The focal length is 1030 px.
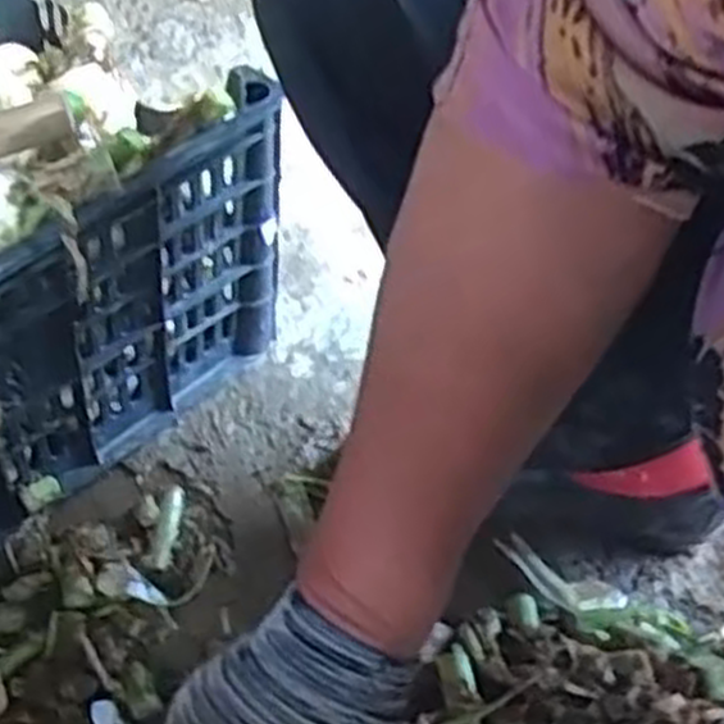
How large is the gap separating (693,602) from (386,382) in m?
0.41

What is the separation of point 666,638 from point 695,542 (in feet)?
0.34

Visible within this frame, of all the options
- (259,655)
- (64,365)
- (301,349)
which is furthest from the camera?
(301,349)

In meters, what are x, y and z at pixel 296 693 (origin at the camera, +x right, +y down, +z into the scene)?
(-0.024, 0.121, 0.369)

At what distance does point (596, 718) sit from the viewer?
58.4cm

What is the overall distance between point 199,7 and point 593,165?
37.42 inches

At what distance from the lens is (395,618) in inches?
14.85

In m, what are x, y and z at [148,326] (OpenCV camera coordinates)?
(-0.146, -0.024, 0.692)

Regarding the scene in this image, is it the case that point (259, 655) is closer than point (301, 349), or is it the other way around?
point (259, 655)

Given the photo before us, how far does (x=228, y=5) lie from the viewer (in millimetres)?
1193

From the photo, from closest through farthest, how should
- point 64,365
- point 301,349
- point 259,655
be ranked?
point 259,655 < point 64,365 < point 301,349

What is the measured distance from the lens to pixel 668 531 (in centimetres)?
71.2

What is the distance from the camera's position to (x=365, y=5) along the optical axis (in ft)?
1.57

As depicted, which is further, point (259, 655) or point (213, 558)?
point (213, 558)

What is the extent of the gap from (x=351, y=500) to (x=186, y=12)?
0.95m

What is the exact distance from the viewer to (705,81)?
0.33 meters

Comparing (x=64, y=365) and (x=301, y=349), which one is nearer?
(x=64, y=365)

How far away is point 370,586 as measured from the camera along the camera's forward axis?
375 mm

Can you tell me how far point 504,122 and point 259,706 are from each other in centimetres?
21.9

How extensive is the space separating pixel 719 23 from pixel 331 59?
0.729 feet

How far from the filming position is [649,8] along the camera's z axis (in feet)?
1.01

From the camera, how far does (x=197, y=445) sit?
0.75 meters

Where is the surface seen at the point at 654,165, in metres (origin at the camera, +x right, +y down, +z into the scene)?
(0.090, -0.061, 0.355)
